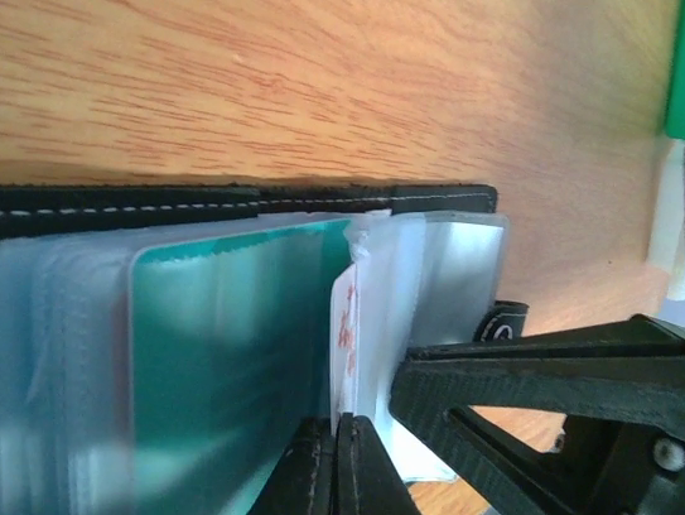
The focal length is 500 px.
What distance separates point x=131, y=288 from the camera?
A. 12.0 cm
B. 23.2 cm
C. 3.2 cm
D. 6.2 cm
D

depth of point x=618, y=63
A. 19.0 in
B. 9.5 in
B

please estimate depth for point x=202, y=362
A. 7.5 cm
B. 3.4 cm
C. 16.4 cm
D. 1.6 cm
A

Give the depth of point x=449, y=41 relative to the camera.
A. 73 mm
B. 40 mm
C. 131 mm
C

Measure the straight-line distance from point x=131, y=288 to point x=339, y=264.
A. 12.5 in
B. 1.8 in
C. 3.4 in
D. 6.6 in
B

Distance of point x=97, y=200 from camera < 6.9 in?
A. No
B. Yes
B

